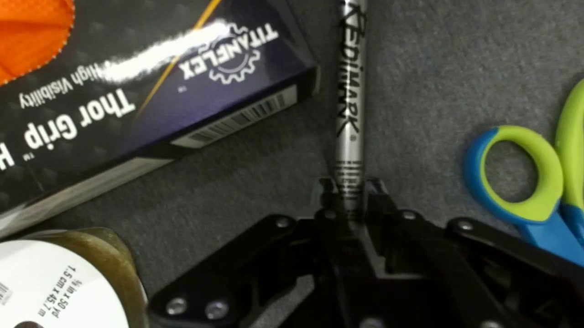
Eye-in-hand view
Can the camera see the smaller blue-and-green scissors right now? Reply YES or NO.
YES.
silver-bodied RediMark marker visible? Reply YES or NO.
YES.
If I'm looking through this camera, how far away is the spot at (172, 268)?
180mm.
